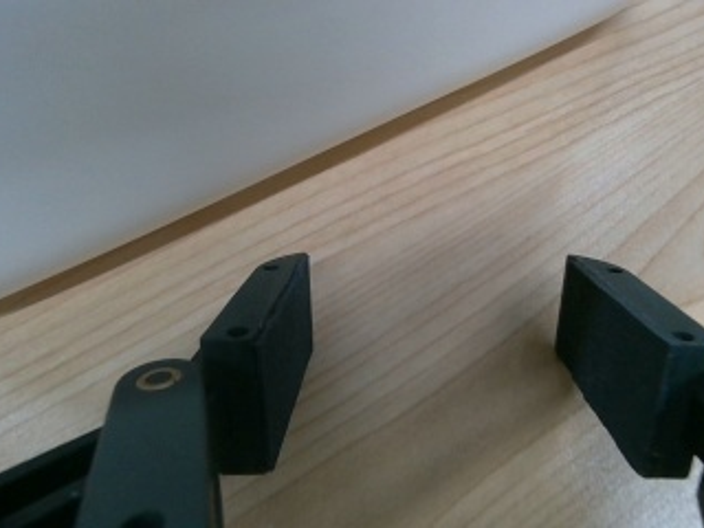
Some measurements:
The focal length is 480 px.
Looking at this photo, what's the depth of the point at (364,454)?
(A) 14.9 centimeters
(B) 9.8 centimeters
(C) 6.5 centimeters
B
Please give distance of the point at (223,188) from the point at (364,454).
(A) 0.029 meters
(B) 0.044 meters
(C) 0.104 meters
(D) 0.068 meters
D
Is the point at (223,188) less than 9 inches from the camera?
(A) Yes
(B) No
A
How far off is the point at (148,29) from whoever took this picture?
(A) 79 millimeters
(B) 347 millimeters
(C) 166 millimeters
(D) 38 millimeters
A
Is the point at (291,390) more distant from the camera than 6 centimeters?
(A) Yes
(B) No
A
